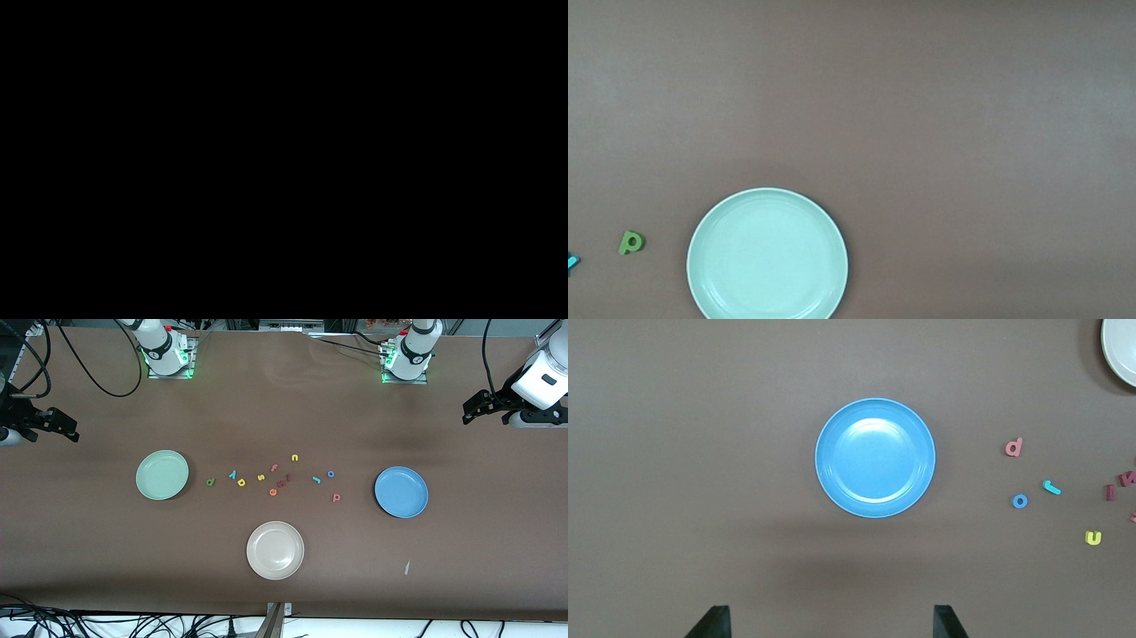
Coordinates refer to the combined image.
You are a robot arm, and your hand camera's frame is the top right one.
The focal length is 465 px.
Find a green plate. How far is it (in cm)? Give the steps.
Position in the image: (768, 264)
Endpoints: (687, 266), (848, 266)
Size in pixels = 848 - 687 = 161 px
Actual size ≈ 20.0 cm
Depth = focal length * actual size / size in pixels = 465 * 20.0 / 161 = 57.8 cm
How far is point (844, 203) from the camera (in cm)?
59.2
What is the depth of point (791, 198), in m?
0.57
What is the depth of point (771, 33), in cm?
57.1
